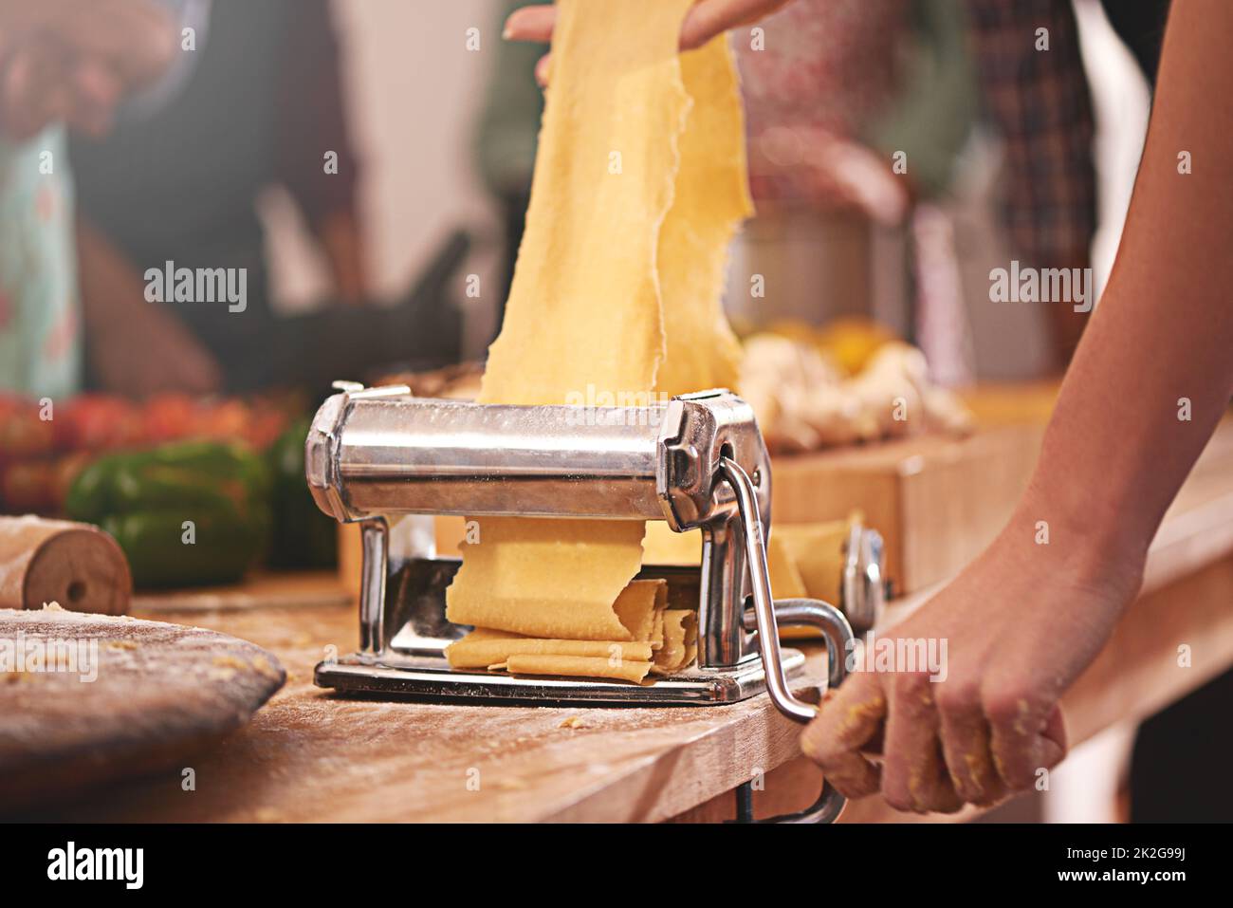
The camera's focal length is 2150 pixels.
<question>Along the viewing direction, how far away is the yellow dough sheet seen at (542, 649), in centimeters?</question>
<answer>98.1cm</answer>
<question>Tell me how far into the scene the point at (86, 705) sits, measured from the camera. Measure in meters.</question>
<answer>0.815m</answer>
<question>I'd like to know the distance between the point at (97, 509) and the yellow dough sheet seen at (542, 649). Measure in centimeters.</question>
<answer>50.5cm</answer>
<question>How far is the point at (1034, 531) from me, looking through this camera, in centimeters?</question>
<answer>87.1cm</answer>
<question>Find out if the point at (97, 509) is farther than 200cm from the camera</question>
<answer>No</answer>
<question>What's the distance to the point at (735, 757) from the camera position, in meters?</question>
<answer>0.928m</answer>
